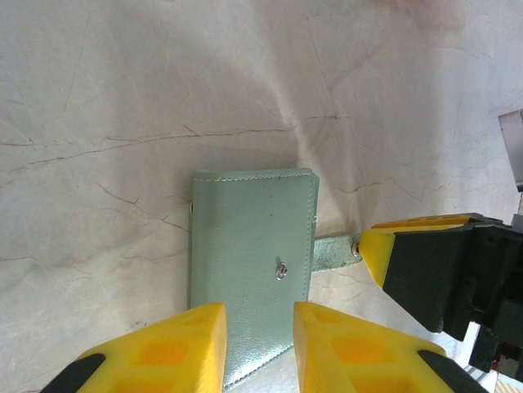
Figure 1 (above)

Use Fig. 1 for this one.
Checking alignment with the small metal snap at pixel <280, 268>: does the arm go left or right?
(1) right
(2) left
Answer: 1
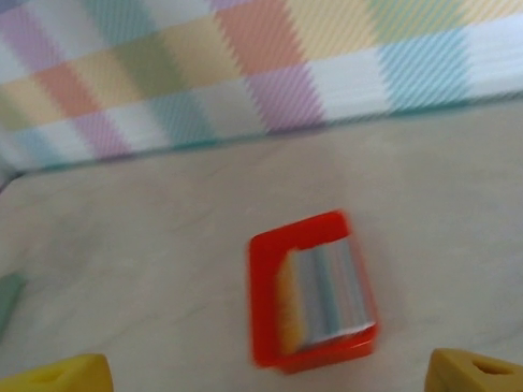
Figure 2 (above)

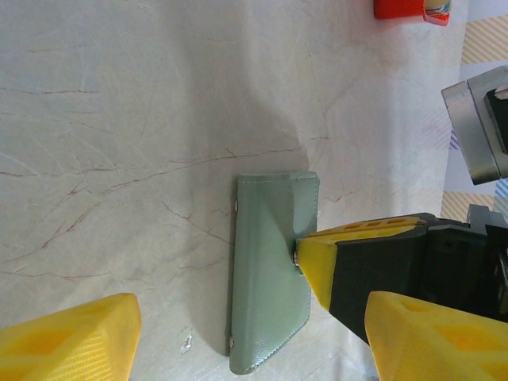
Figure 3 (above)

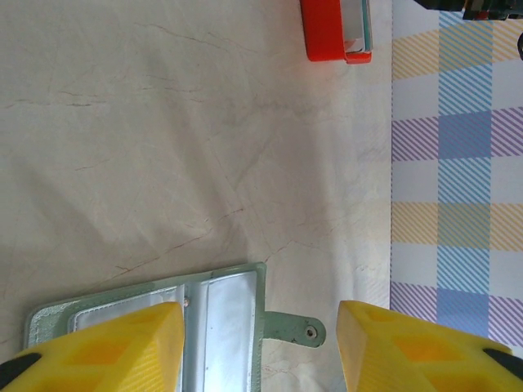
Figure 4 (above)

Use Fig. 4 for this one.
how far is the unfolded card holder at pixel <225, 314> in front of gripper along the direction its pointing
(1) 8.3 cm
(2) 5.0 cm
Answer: 1
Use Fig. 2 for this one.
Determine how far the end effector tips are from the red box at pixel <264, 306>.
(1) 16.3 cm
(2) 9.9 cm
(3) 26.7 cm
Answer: 3
